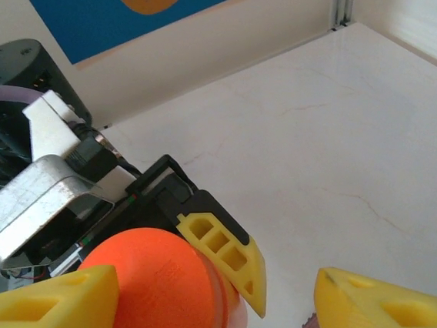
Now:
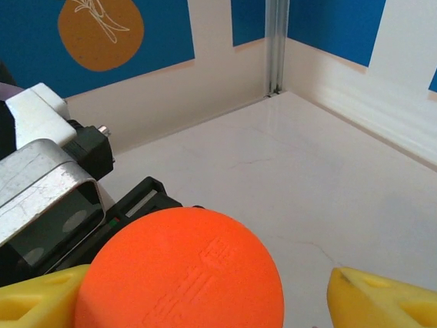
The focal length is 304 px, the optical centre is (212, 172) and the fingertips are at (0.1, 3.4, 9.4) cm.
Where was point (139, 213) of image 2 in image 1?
[152, 193]
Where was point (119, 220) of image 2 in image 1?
[136, 197]
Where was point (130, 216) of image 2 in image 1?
[144, 195]
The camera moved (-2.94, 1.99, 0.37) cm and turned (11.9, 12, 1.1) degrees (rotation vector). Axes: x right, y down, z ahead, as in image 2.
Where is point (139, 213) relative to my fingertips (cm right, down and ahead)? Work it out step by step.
Match in image 1: (152, 193)
Lens distortion: small
Without the rotation = (152, 193) rotated by (-11.9, -12, -1.1) degrees = (79, 264)
Shift in x = 79 − 139 = -60 px
Pixels from centre = 79 − 212 = -133 px
Depth = (focal length × move right − pixels from centre × move ahead) / shift = (304 × (-2.94) − (-133) × 0.37) / (-60) = (-893.76 − (-49.21)) / (-60) = -844.55 / (-60) = 14.1 cm
Right of the camera = (x − centre x) × depth / focal length = (139 − 212) × 14.1 / 304 = -3.4 cm
Down from the camera = (y − centre y) × depth / focal length = (213 − 172) × 14.1 / 304 = 1.9 cm
Offset = (right, down, depth) − fingertips = (-3.4, 1.9, 14.1) − (0.1, 3.4, 9.4) = (-3.5, -1.5, 4.7) cm
If I closed now, would that point be between the fingertips? no
